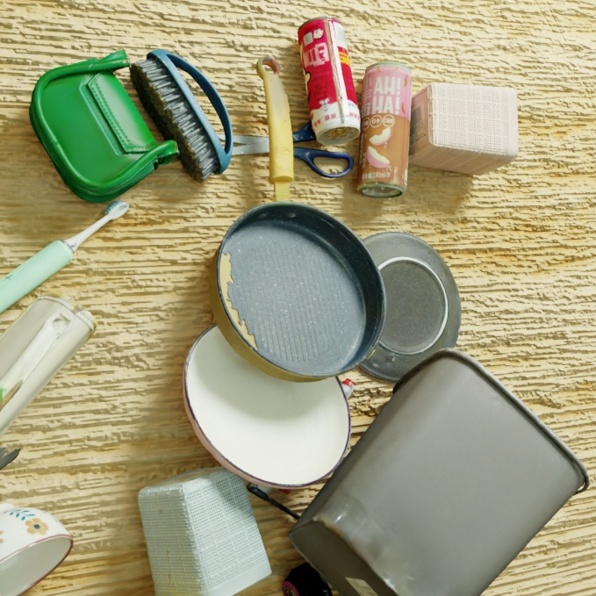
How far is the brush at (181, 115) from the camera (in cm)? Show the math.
Opposite edges: (149, 52), (226, 168)
True size across the view ≈ 14.6 cm
Size in pixels = √((226 - 149)² + (168 - 52)²) = 139 px
Focal length ≈ 810 px
Depth = focal length · true size / size in pixels = 810 · 14.6 / 139 = 85.1 cm
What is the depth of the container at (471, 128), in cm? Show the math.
Opposite edges: (409, 130), (518, 130)
True size across the view ≈ 12.8 cm
Size in pixels = 518 - 409 = 109 px
Depth = focal length · true size / size in pixels = 810 · 12.8 / 109 = 95.1 cm
